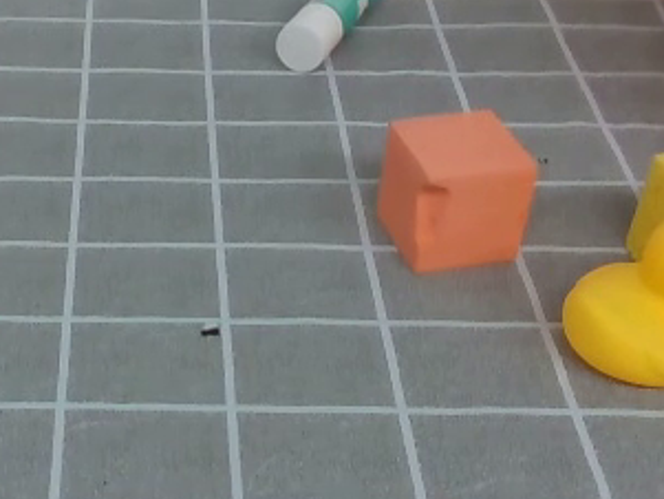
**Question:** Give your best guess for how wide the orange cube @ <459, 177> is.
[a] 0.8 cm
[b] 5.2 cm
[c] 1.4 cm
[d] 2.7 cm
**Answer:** [b]

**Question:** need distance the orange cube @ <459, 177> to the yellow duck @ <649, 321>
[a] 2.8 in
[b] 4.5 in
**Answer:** [a]

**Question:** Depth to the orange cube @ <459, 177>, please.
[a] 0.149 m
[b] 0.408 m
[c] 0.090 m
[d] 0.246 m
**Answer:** [b]

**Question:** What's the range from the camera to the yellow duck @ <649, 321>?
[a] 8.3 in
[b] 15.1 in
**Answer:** [b]

